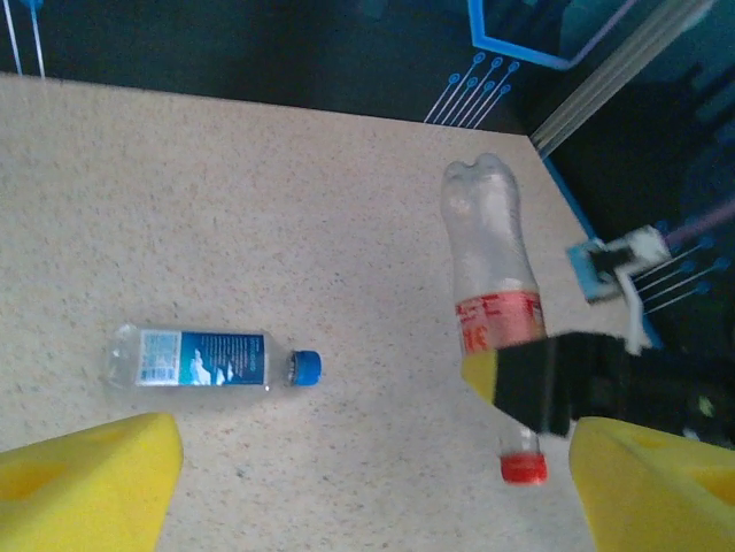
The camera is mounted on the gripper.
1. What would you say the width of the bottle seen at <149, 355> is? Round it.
4 centimetres
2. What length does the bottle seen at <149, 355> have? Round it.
16 centimetres
